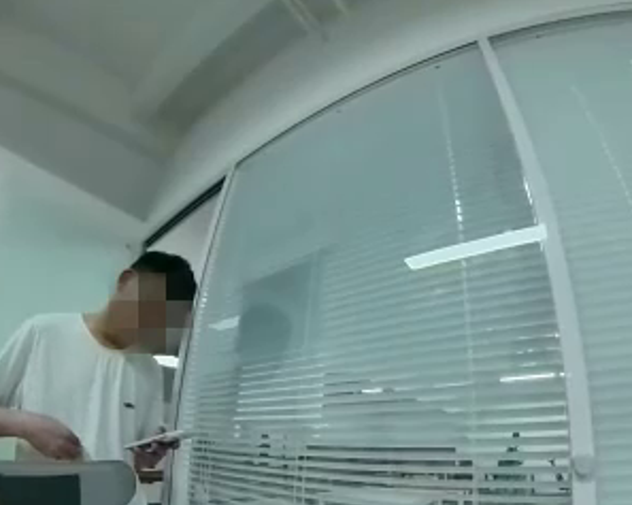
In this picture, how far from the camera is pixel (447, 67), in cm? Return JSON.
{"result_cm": 84.2}
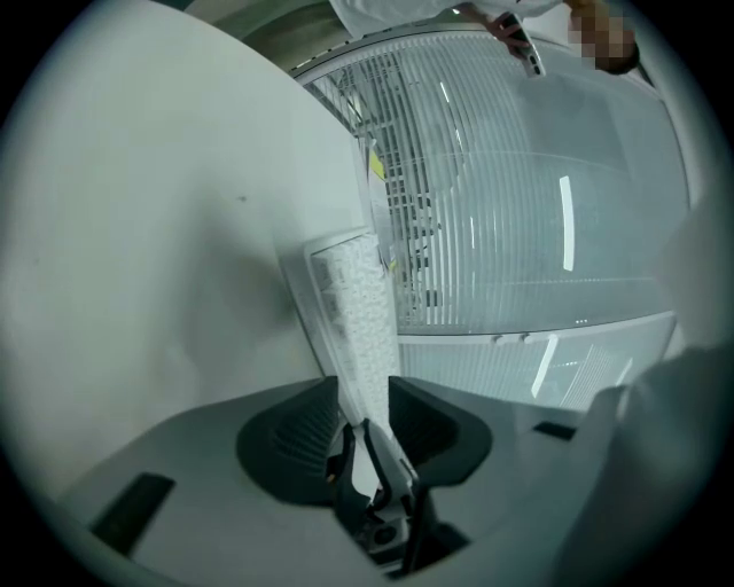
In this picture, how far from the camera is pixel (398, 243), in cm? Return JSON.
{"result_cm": 46.6}
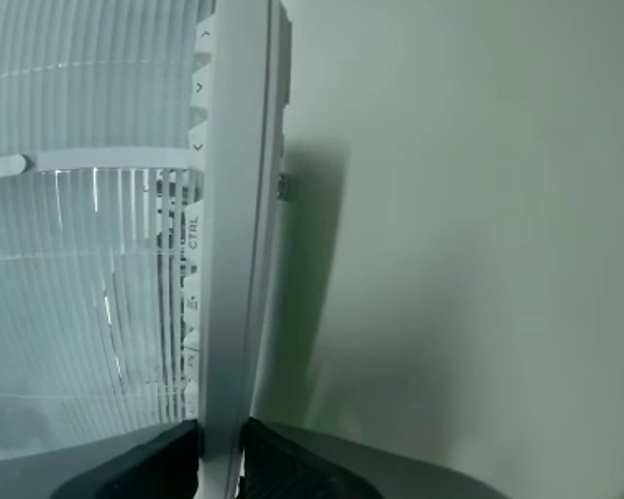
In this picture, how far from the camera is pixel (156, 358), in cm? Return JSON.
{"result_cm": 42.9}
